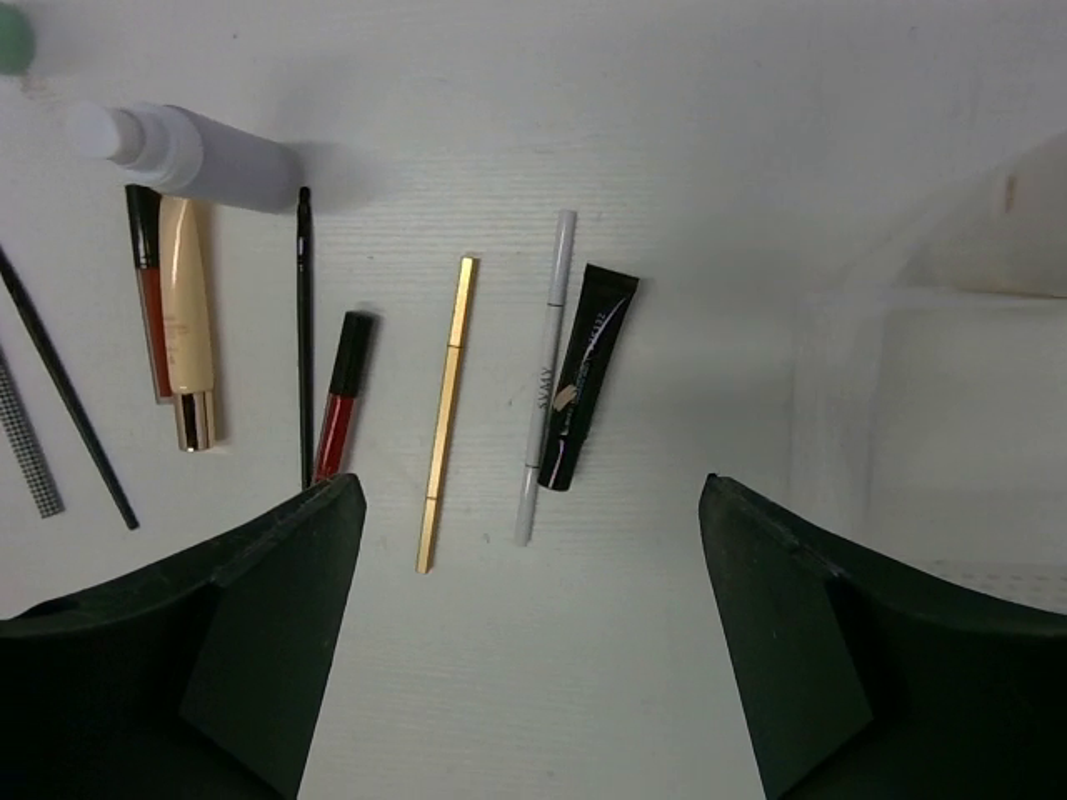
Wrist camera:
If the bottle located at x=172, y=150 had been mistakenly moved to exactly where the black tube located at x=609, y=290 is, which way would it need to go back in the image, left or right?
left
If the black tube were packed so it is in the same image column as the bottle located at x=172, y=150, would that mean pushing it right?
no
If this image were a map with north pointing down, which of the black tube or the bottle located at x=172, y=150 would lie further north?
the black tube
Which of the black tube or the bottle located at x=172, y=150 has the larger y coordinate if y increases upward in the image?
the bottle
